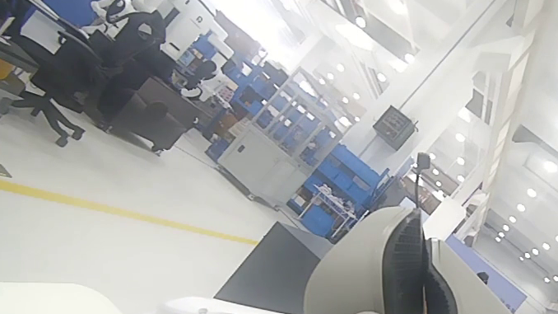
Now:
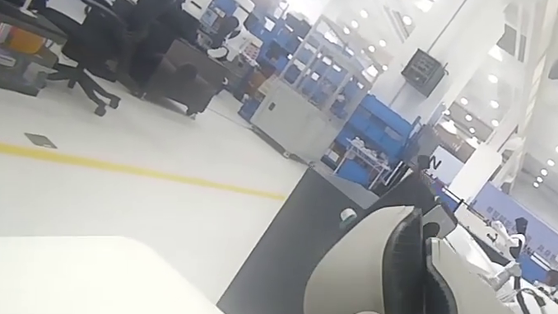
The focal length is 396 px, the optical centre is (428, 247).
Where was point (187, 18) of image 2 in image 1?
[164, 58]
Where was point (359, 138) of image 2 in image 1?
[327, 185]
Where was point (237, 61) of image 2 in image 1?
[210, 102]
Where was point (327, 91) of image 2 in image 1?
[299, 137]
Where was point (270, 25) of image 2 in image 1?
[247, 70]
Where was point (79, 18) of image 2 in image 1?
[52, 48]
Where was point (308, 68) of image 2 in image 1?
[281, 115]
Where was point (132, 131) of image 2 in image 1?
[94, 164]
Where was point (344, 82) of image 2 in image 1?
[316, 131]
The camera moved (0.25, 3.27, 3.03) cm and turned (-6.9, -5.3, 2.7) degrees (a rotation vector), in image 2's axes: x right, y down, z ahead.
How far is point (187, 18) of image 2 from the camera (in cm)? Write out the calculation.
Match in image 1: (164, 58)
Lens distortion: too large to triangulate
Estimated depth ≈ 352.6 cm
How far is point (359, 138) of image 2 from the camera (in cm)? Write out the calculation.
Match in image 1: (327, 185)
Lens distortion: small
Corrected for the turn = (327, 185) rotated by (6.9, 5.3, -2.7) degrees = (359, 141)
Parallax in y = 141 - 138 = 3 px, too small to triangulate
Estimated depth ≈ 561.6 cm
